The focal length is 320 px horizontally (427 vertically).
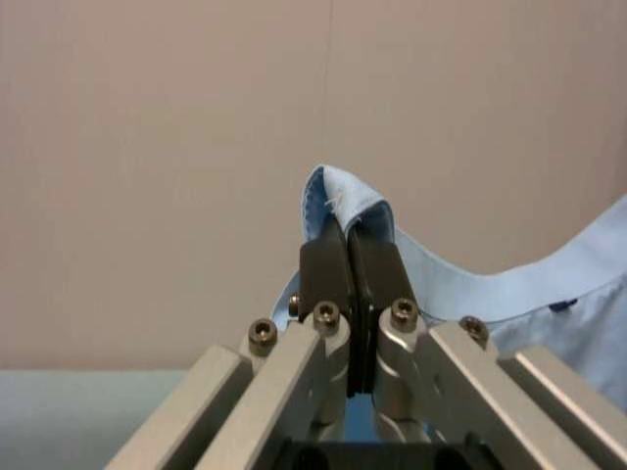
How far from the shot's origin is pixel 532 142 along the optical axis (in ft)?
1.999

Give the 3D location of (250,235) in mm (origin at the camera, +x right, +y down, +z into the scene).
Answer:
(-101, -3, 541)

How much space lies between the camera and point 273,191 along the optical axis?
0.535m

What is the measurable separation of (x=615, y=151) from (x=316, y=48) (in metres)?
0.646

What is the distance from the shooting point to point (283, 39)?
0.497 meters

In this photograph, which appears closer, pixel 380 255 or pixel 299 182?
pixel 380 255

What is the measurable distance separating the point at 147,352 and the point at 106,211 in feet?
0.647

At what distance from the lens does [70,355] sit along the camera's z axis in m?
0.535

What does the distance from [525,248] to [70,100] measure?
0.844 meters

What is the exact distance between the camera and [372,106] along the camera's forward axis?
541 mm

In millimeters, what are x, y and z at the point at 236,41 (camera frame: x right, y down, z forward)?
(-112, -226, 485)

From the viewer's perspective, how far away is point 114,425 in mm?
507

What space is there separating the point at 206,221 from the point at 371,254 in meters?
0.449

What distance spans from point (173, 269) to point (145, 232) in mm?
64

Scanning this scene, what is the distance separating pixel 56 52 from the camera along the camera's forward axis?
443 mm

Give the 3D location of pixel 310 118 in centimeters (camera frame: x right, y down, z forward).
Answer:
(0.1, -14.8, 52.5)

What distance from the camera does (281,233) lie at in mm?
550

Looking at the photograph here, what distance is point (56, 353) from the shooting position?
1.742ft
